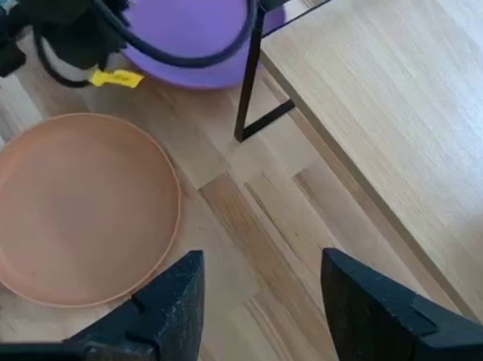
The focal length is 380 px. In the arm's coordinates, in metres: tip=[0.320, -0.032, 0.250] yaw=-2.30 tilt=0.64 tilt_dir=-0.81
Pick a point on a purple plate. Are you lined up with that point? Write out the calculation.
Purple plate: pixel (188, 23)
Spot straight below the gripper: (222, 296)
Offset right in the picture ≈ -0.043 m
Offset up in the picture ≈ 0.301 m
Picture right, in the arm's axes = (cos(yaw), sin(yaw)) = (cos(-2.30), sin(-2.30)) = (-0.666, -0.746)
Picture up, in the arm's axes = (-sin(yaw), cos(yaw)) = (0.746, -0.666)
Move = offset right · picture right + offset up · picture up = -0.043 · (-0.666, -0.746) + 0.301 · (0.746, -0.666) = (0.253, -0.168) m
Goal = tip + move = (0.320, -0.032) + (0.253, -0.168) = (0.573, -0.200) m
Distance to move = √(0.253² + (-0.168)²) = 0.304 m
Lined up (within 0.02 m)? 0.304 ≥ 0.02, so no
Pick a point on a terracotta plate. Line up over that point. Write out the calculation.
Terracotta plate: pixel (77, 205)
Spot straight below the gripper: (222, 296)
Offset right in the picture ≈ -0.143 m
Offset up in the picture ≈ 0.084 m
Picture right, in the arm's axes = (cos(yaw), sin(yaw)) = (cos(-2.30), sin(-2.30)) = (-0.666, -0.746)
Picture up, in the arm's axes = (-sin(yaw), cos(yaw)) = (0.746, -0.666)
Move = offset right · picture right + offset up · picture up = -0.143 · (-0.666, -0.746) + 0.084 · (0.746, -0.666) = (0.158, 0.051) m
Goal = tip + move = (0.320, -0.032) + (0.158, 0.051) = (0.478, 0.019) m
Distance to move = √(0.158² + 0.051²) = 0.166 m
Lined up before the move (within 0.02 m)? 0.166 ≥ 0.02, so no
